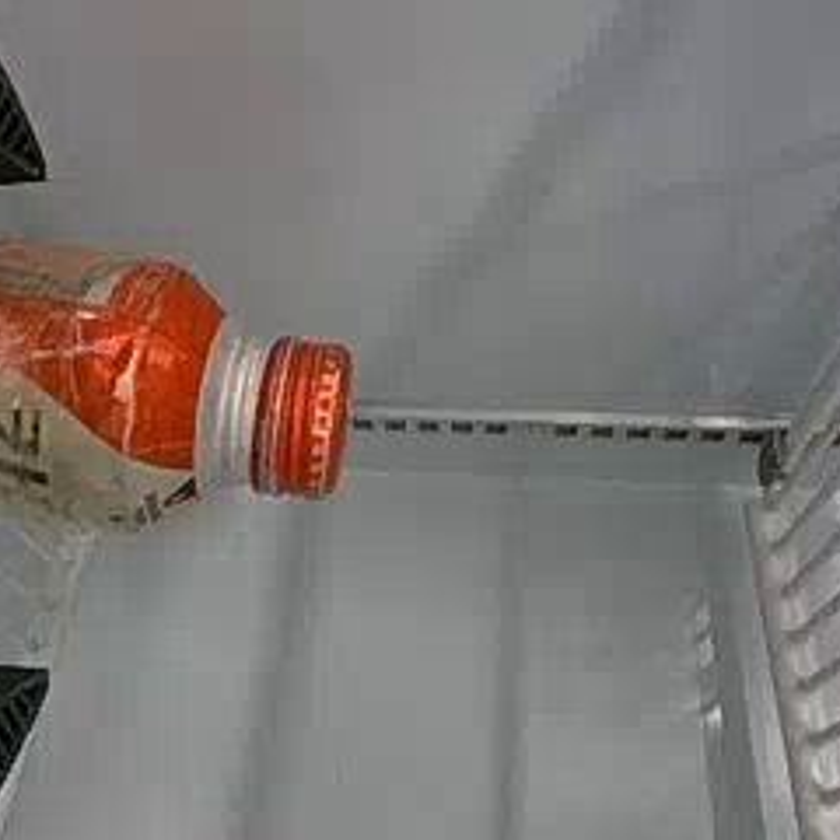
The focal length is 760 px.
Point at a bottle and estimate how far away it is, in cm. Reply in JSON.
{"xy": [12, 376], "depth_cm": 15.3}
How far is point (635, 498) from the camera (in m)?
0.326
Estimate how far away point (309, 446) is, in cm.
16.6
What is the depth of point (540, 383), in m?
0.289
